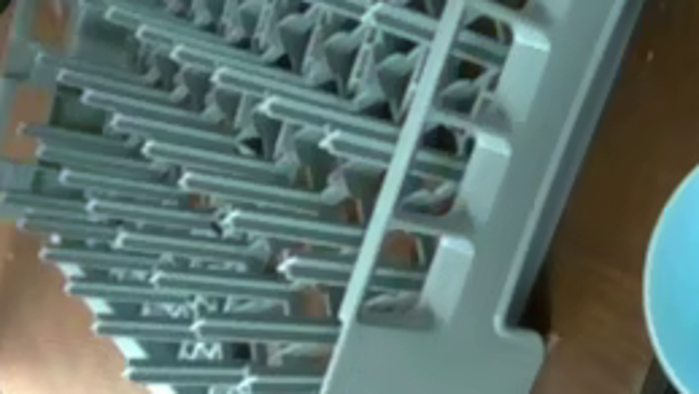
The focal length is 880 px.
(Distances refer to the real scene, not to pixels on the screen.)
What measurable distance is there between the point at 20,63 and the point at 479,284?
49.1 centimetres

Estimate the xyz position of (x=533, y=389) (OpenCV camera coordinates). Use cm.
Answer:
(7.8, 8.2, 36.4)

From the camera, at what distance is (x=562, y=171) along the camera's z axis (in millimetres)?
346

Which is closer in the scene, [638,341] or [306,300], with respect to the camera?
[638,341]

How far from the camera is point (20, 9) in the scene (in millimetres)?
682

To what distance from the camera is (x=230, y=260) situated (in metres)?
0.53

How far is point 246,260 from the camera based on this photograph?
526 mm

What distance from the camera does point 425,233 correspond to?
1.018 ft

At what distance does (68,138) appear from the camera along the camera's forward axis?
70.1 cm

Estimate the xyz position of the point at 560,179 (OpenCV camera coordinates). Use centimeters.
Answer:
(8.6, -0.7, 35.0)

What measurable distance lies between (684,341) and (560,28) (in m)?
0.13

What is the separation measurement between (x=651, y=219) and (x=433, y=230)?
89mm

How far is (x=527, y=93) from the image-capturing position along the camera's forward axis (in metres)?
0.31

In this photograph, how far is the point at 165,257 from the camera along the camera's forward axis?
1.699 feet

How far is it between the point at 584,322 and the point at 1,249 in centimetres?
74.3

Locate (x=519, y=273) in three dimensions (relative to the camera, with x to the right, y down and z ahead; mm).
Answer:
(70, 31, 352)

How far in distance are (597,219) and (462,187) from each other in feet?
0.21

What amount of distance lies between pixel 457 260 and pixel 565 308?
0.06m

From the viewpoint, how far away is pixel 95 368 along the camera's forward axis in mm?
727
